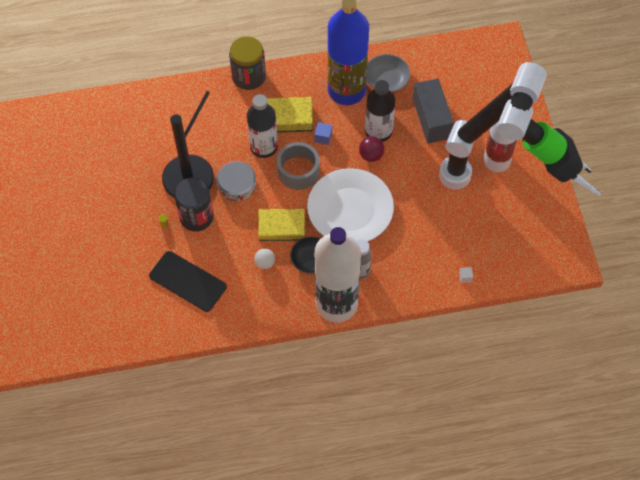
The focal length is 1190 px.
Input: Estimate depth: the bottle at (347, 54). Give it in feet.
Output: 8.2 ft
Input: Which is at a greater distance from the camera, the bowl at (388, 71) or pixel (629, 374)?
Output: Pixel (629, 374)
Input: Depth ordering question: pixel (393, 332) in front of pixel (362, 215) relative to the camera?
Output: Nope
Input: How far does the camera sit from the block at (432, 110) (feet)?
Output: 8.5 ft
